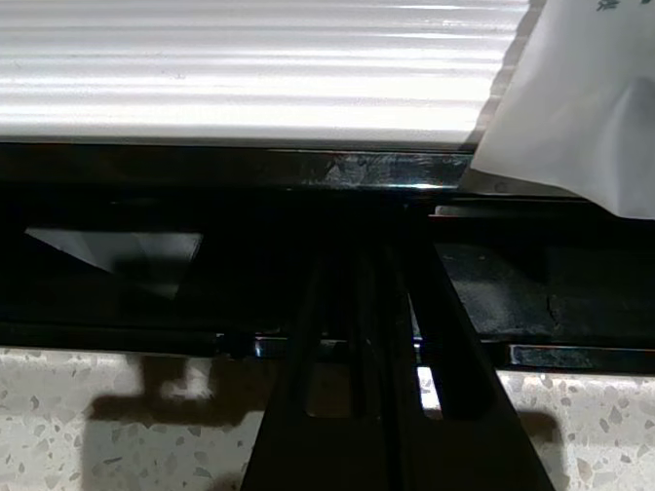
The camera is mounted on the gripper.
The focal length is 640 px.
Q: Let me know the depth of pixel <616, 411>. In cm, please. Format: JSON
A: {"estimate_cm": 15.2}
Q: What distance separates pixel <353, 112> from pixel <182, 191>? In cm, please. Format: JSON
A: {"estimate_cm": 2.9}
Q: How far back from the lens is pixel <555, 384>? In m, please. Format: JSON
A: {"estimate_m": 0.154}
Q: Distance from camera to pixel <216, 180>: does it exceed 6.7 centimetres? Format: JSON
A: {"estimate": true}
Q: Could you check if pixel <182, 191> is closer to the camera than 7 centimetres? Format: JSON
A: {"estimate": false}
